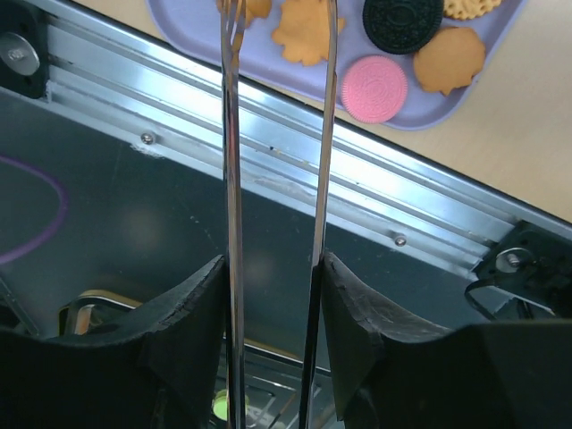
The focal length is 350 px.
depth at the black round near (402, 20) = 20.7 cm.
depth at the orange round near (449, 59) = 21.9 cm.
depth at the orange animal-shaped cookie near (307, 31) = 22.1 cm.
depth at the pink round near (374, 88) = 23.7 cm.
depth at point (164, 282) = 40.2 cm.
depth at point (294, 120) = 27.5 cm.
